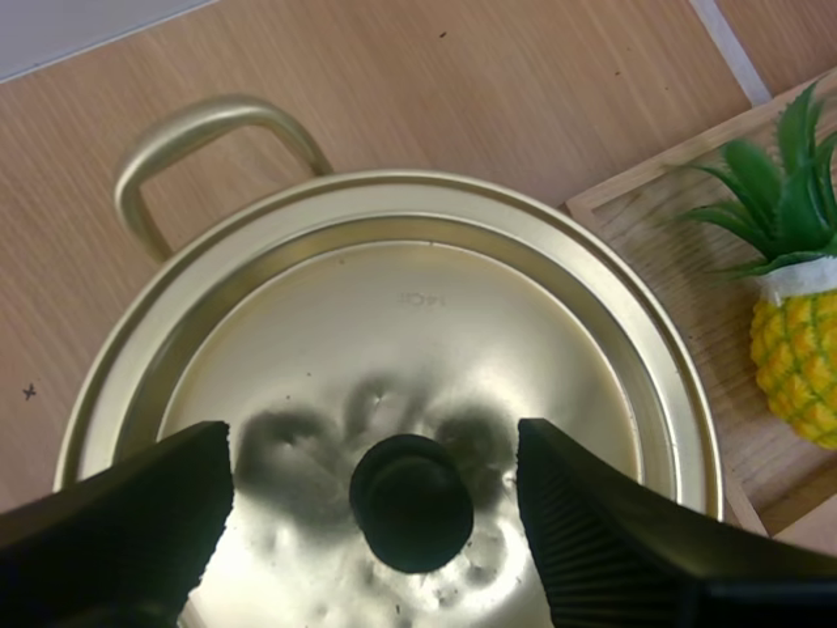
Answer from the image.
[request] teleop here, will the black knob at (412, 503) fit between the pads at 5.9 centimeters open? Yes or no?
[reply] Yes.
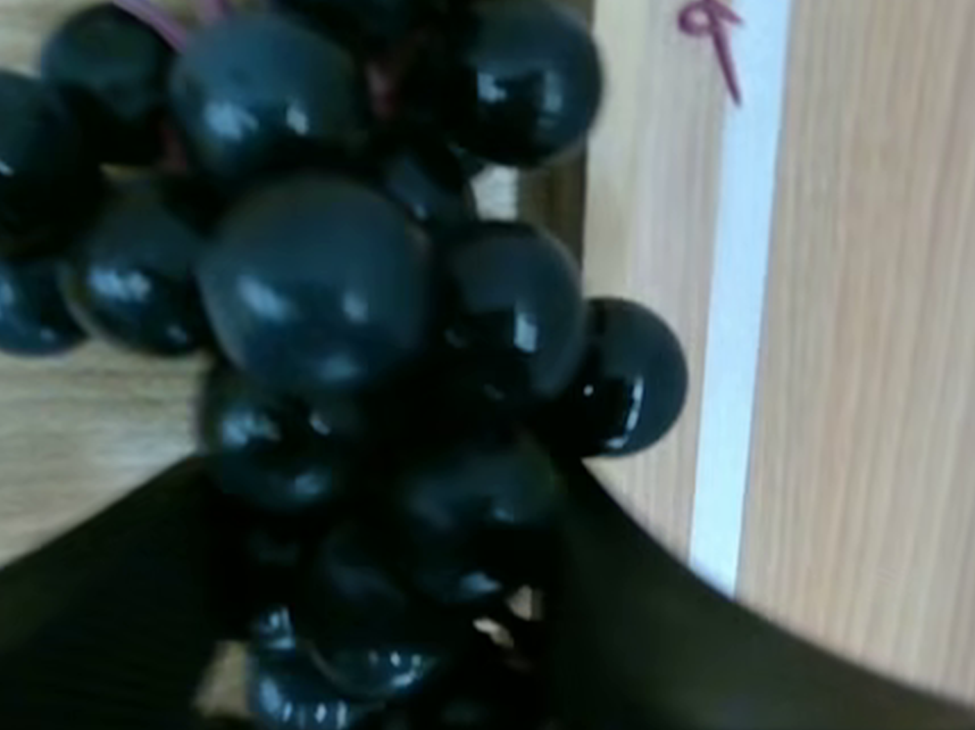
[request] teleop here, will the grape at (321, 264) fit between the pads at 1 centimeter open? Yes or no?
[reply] No.
